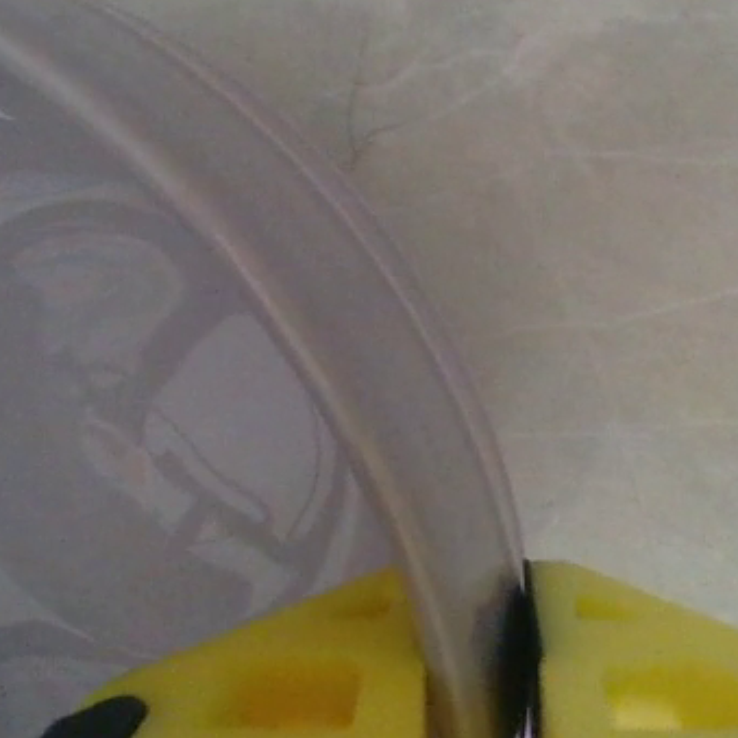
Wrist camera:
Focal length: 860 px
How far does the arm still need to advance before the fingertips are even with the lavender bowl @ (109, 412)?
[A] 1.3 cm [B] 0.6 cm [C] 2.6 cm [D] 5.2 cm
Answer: D
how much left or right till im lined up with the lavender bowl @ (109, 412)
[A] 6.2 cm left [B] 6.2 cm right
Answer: A
